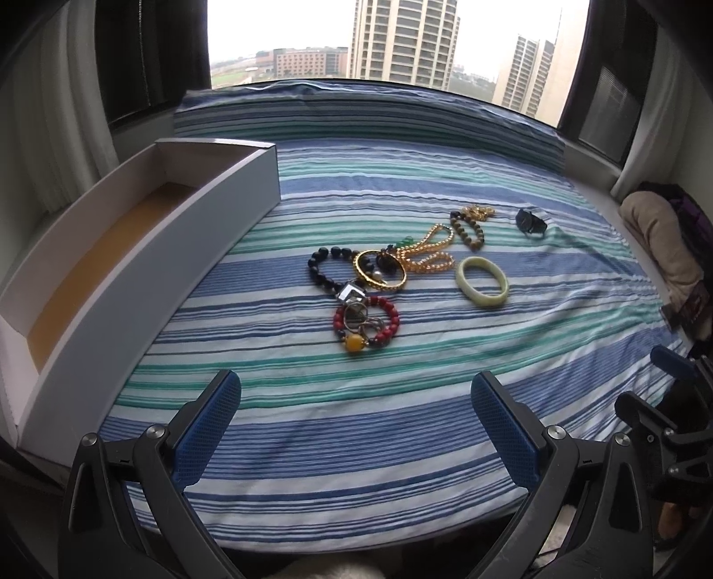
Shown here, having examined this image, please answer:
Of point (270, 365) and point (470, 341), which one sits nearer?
point (270, 365)

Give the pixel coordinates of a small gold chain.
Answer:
[479, 210]

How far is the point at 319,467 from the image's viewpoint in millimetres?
199

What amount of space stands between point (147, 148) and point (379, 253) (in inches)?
19.74

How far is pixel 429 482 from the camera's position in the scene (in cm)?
19.5

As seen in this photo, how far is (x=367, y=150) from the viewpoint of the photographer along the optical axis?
0.563 metres

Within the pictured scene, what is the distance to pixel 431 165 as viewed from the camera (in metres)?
0.550

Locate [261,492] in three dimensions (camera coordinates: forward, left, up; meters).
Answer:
(0.179, 0.079, -0.167)

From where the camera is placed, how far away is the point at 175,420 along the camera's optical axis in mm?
71

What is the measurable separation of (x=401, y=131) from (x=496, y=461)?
0.719 metres

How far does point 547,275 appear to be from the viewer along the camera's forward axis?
0.367 metres

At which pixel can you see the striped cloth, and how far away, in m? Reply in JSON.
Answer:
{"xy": [357, 454], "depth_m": 0.209}

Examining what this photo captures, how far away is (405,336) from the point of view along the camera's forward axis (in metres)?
0.287

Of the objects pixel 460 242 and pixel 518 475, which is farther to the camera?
pixel 460 242

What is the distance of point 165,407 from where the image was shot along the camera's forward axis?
0.691 ft

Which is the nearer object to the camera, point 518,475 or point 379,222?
point 518,475

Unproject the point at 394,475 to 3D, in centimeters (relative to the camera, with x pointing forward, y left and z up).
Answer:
(19.8, -3.5, -15.6)

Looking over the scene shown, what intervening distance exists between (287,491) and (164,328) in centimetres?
22.3

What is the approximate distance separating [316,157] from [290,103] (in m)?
0.187
